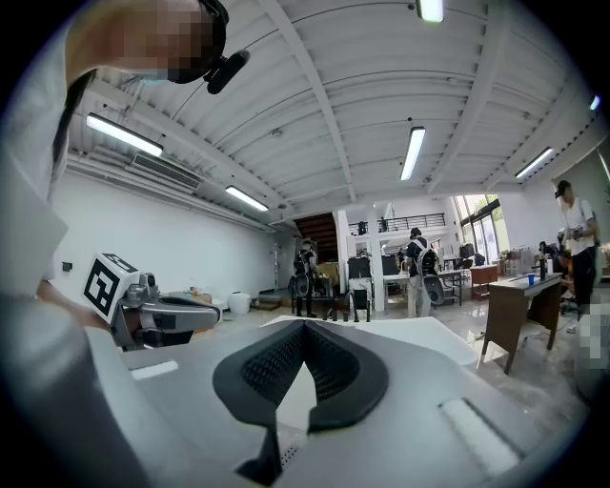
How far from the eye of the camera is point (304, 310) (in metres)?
3.116

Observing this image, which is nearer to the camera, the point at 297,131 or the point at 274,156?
the point at 297,131

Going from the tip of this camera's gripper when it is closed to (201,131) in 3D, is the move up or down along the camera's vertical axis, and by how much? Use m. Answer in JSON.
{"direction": "up", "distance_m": 1.520}

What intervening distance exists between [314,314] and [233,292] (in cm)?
218.0

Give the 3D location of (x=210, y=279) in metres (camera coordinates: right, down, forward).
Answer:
(-2.231, 0.791, 2.940)

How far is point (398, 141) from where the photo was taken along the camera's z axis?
164.4 cm

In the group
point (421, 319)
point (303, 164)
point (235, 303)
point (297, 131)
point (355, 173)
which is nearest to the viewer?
point (421, 319)

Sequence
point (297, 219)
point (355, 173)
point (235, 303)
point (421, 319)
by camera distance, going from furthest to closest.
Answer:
point (297, 219), point (235, 303), point (355, 173), point (421, 319)

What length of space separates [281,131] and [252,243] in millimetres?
3403

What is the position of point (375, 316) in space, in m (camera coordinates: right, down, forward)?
(1.336, 1.382, 2.472)

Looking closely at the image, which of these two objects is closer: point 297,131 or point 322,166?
point 297,131

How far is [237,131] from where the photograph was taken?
4.730 ft

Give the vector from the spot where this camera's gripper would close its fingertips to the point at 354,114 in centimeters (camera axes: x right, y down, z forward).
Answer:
(58.0, -162.1, 121.4)

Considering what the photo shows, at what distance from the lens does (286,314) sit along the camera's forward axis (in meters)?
3.211

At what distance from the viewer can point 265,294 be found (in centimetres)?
414.7

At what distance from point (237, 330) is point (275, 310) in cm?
135.6

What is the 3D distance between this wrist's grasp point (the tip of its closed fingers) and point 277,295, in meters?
4.230

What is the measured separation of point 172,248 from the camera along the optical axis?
2.231m

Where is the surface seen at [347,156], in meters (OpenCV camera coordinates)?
(0.673, -1.455, 2.084)

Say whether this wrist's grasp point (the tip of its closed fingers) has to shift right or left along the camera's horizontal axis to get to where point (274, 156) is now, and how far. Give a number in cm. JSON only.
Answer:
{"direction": "left", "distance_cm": 49.6}

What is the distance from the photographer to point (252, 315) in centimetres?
298.1

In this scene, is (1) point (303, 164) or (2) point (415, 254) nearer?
(2) point (415, 254)

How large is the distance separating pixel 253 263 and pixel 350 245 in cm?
316.4

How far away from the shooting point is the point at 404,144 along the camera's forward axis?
66.22 inches

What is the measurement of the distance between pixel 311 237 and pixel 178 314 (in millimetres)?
4600

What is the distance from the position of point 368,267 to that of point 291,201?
98.05 inches

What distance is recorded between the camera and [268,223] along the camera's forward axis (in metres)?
4.361
